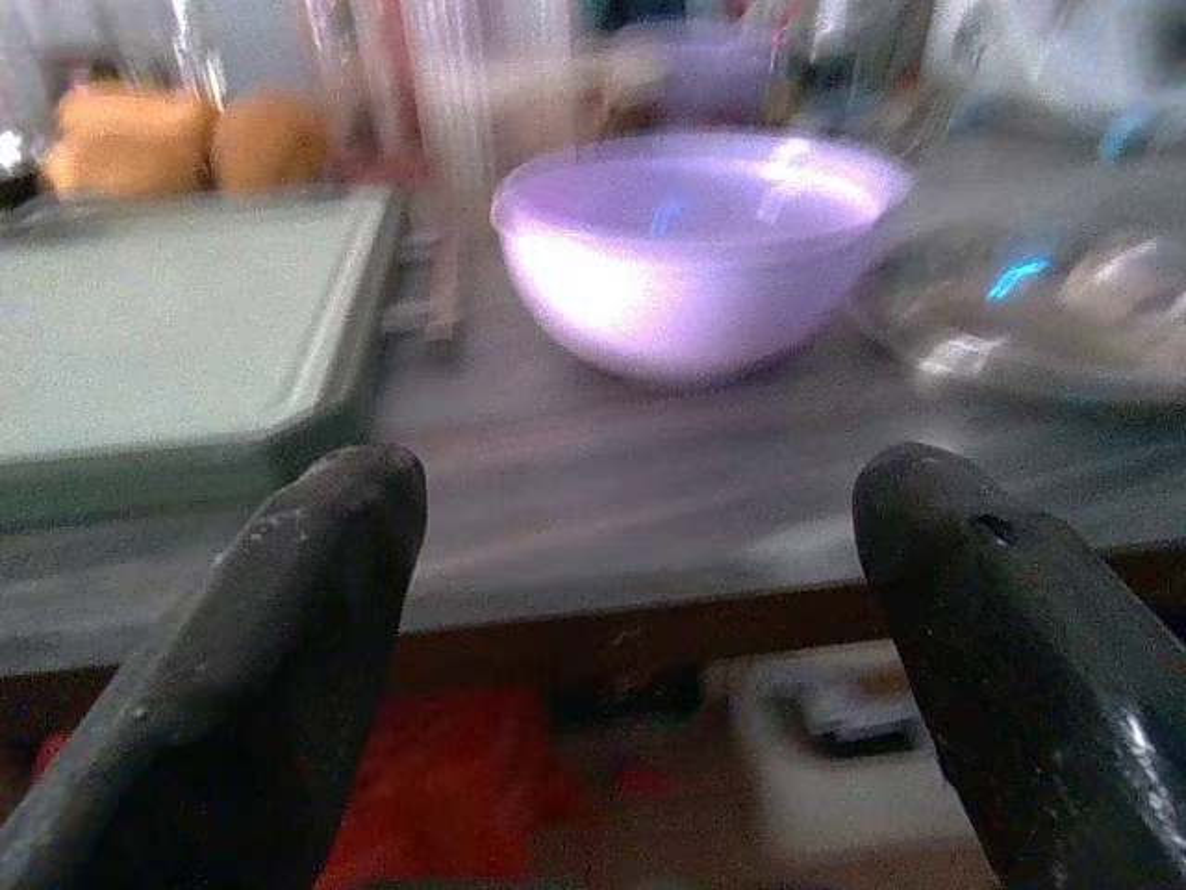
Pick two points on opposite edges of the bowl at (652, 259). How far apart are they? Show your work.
True span: about 11.9 cm
Opposite edges: (509, 266), (873, 249)
Span in pixels = sqrt((873 - 509)^2 + (266 - 249)^2) = 364 px
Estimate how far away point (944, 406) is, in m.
0.255
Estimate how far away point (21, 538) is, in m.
0.217
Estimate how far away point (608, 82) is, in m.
0.494
